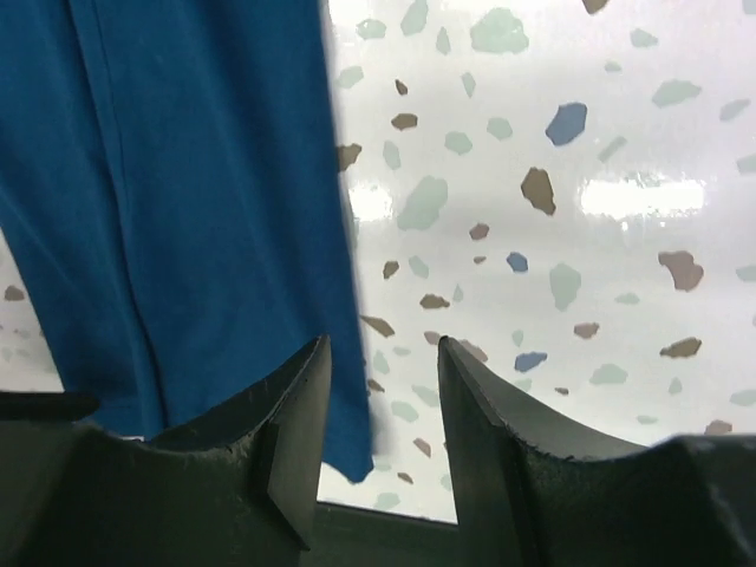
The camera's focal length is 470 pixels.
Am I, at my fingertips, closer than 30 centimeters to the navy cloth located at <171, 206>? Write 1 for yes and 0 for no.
1
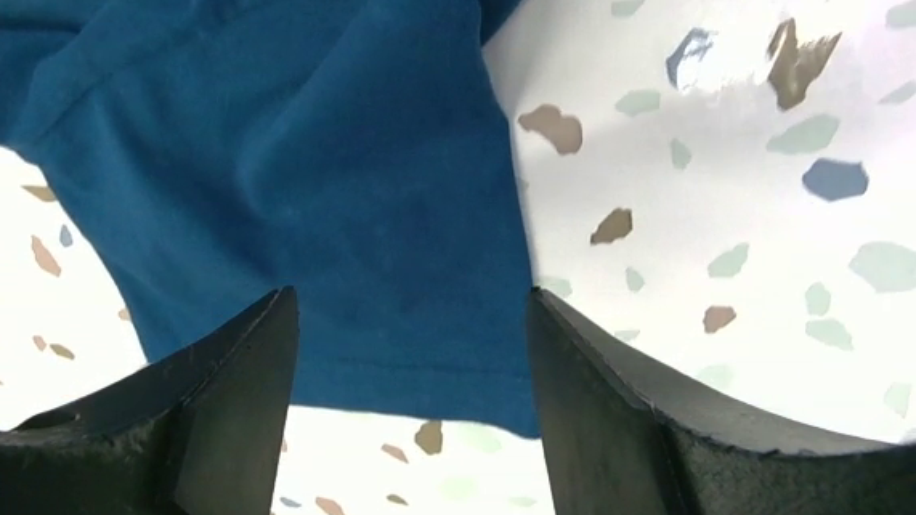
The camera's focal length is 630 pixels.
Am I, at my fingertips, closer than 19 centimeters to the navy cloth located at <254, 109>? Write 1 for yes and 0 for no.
1
